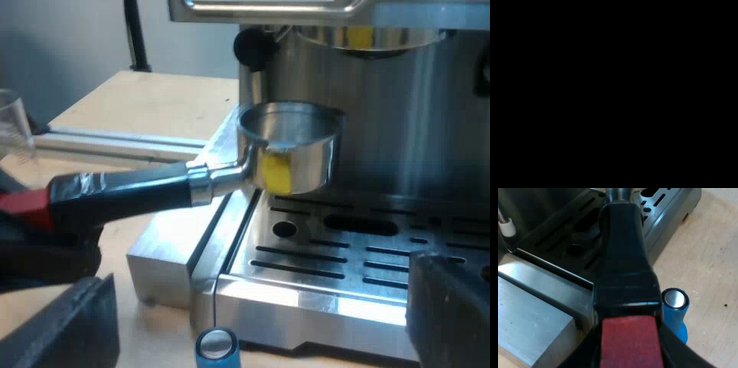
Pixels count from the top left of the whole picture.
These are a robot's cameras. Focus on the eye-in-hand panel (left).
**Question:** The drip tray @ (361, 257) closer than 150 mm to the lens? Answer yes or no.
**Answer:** No

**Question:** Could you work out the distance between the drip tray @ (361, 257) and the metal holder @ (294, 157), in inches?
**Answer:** About 5.0 in.

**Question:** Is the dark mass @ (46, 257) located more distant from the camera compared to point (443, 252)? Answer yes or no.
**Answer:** No

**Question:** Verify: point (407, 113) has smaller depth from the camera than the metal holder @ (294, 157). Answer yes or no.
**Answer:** No

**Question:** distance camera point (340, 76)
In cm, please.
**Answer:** 34.3 cm.

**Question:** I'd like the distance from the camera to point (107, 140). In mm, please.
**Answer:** It's roughly 559 mm from the lens.

